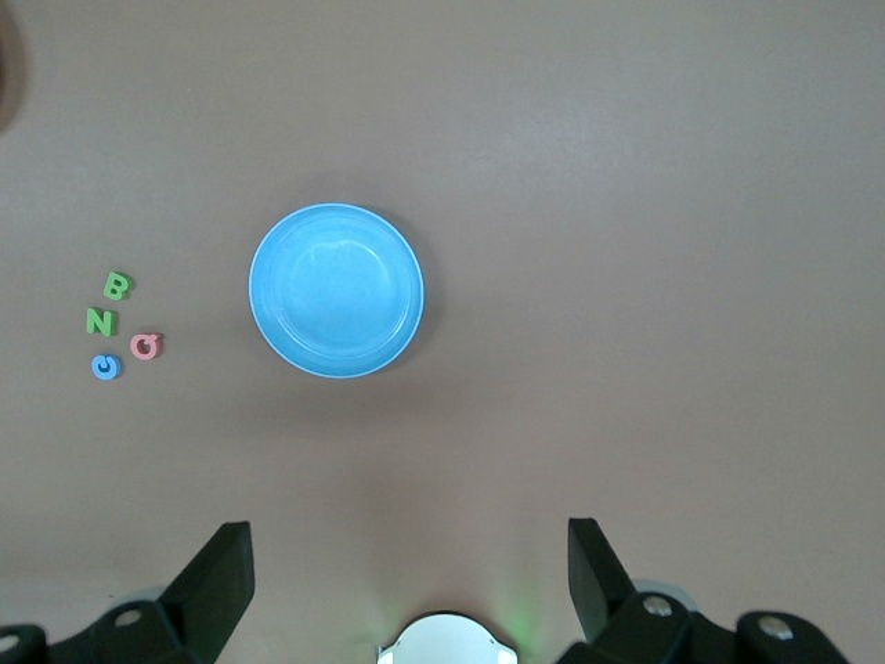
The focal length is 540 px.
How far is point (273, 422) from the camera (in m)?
0.664
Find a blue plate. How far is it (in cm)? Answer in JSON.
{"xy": [336, 284], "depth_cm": 61.8}
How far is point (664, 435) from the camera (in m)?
0.644
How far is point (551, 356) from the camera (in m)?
0.630
